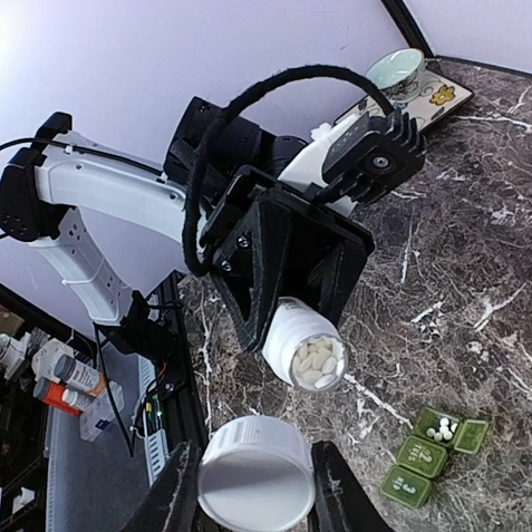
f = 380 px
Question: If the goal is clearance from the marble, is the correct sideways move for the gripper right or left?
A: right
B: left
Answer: B

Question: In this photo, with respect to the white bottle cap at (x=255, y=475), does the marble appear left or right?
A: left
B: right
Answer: B

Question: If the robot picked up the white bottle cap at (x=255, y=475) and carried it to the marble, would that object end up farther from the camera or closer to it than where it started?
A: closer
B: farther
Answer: B

